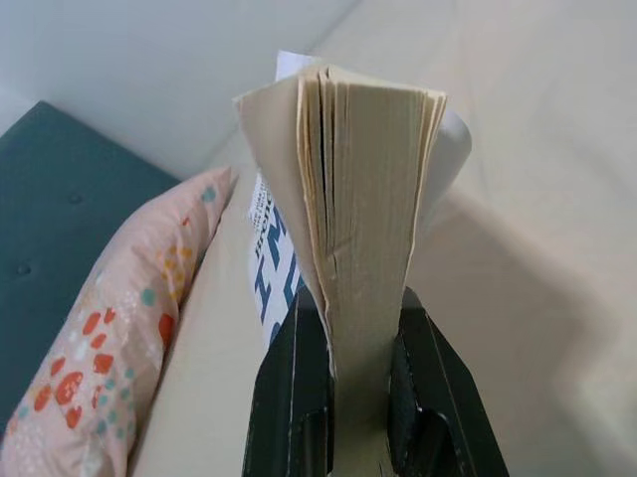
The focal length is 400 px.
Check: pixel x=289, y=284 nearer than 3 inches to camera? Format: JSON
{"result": false}

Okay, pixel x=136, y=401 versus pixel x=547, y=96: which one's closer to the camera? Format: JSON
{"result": "pixel x=547, y=96"}

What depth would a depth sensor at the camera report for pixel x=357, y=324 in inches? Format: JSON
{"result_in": 2.8}

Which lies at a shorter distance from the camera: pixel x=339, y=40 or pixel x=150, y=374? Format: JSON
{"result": "pixel x=150, y=374"}

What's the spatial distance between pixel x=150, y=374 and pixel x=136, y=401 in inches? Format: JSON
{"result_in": 1.7}

